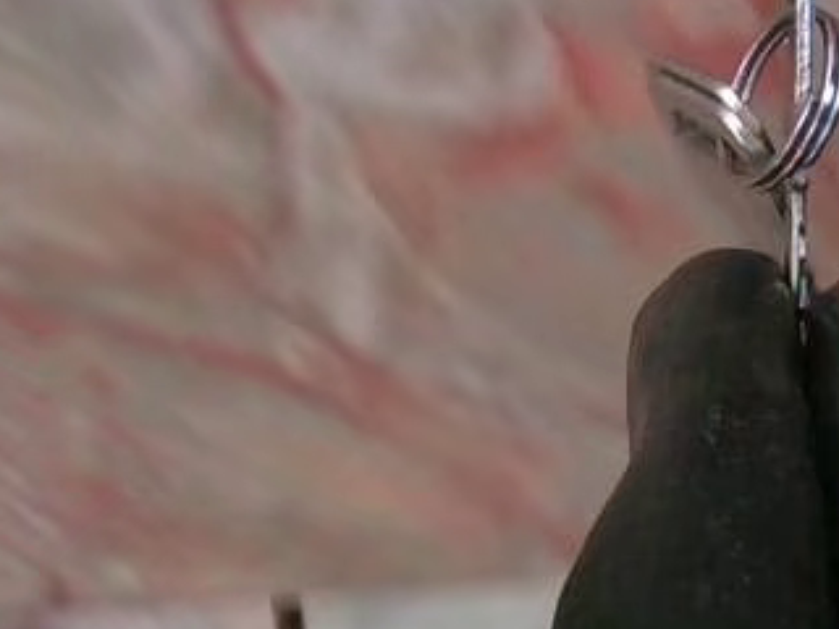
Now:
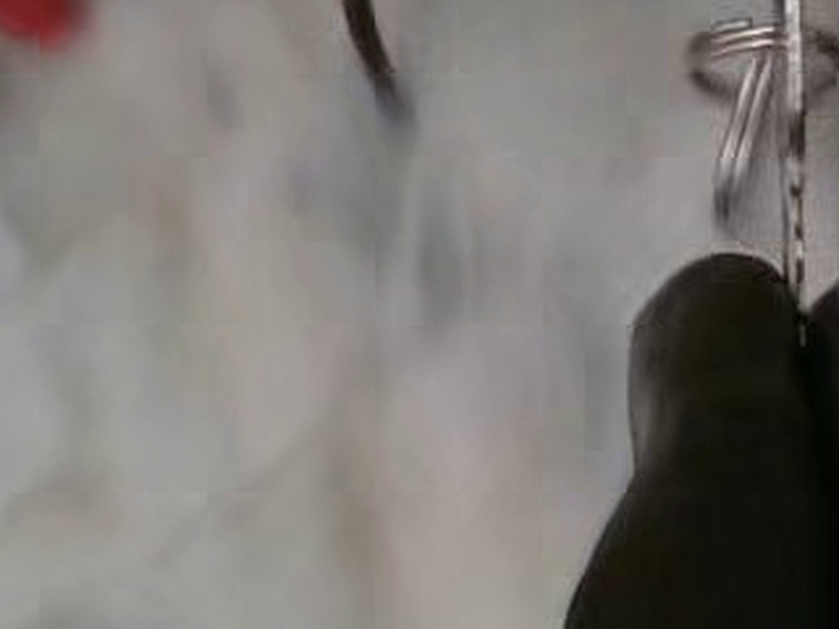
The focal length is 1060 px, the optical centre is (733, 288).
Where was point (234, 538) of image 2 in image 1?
out of view
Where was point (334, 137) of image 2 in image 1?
out of view
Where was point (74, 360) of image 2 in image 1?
out of view
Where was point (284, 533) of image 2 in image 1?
out of view
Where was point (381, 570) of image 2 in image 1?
out of view
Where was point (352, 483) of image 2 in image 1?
out of view
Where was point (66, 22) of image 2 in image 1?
out of view
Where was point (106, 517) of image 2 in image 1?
out of view
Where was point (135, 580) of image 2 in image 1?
out of view
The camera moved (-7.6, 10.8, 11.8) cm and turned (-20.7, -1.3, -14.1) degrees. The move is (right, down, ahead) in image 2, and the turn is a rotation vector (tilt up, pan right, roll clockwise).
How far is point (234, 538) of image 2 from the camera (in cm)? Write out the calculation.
Match in image 1: out of view, so can't triangulate
Depth by eye ≈ 78.8 cm
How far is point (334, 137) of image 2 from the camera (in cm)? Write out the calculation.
Match in image 1: out of view, so can't triangulate
Depth by eye ≈ 85.2 cm
